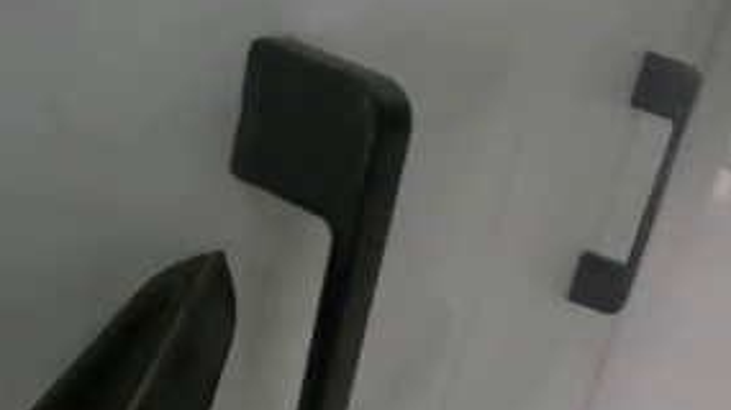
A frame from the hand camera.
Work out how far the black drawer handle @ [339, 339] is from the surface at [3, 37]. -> 7.1 centimetres.
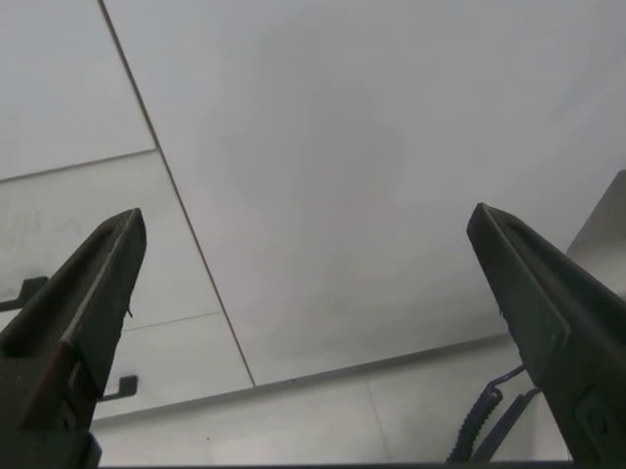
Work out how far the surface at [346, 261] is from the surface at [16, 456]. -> 38.9 centimetres.
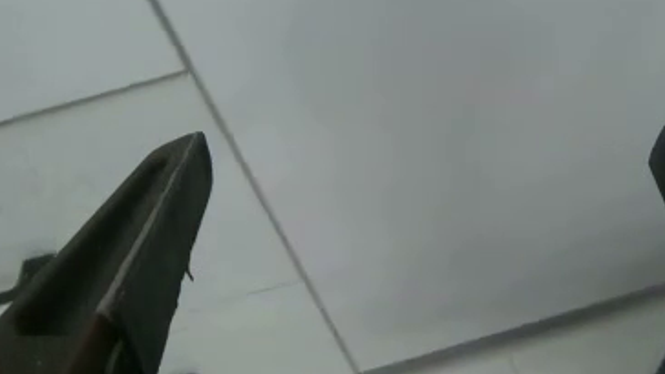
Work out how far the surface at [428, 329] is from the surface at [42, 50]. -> 44.1 centimetres.
